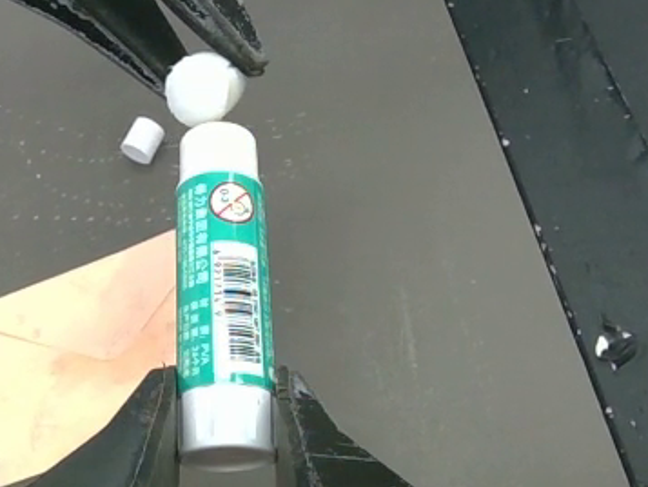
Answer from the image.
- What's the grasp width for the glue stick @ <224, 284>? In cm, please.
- 1.8 centimeters or so.
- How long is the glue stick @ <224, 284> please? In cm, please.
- It comes to about 7.5 centimeters.
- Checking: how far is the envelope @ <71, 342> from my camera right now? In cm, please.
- I'd say 39.8 centimeters.
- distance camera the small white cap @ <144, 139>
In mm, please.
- 428 millimeters from the camera.
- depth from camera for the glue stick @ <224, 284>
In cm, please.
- It's 13.8 centimeters away.
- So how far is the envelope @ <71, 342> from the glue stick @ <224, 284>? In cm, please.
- Close to 27.5 centimeters.
